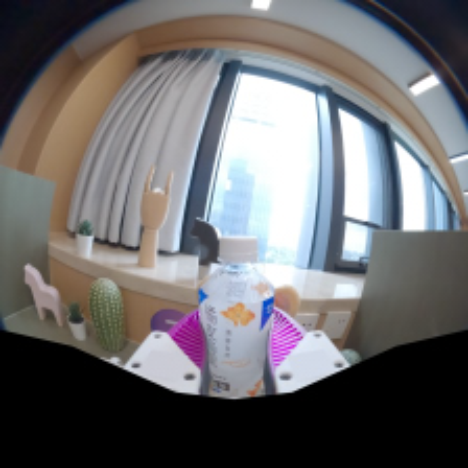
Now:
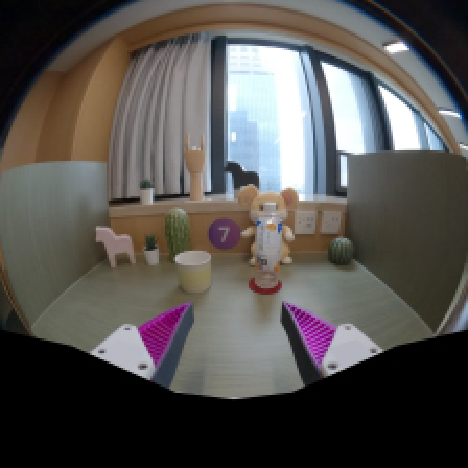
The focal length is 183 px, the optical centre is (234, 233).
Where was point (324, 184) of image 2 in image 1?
[323, 257]
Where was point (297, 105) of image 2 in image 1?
[304, 155]
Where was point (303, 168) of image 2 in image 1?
[300, 233]
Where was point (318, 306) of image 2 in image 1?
out of view
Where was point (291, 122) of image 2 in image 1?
[294, 175]
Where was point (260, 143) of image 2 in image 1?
[252, 196]
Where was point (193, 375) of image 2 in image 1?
out of view
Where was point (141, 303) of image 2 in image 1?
out of view
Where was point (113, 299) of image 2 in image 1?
out of view
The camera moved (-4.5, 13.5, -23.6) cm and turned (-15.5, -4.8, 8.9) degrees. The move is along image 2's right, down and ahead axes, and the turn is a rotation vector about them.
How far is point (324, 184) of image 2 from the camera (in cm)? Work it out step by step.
In image 1: (323, 257)
Lens distortion: too large to triangulate
Estimated depth ~ 113.0 cm
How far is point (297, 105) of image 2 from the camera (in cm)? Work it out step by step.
In image 1: (304, 155)
Lens distortion: too large to triangulate
Estimated depth ~ 109.5 cm
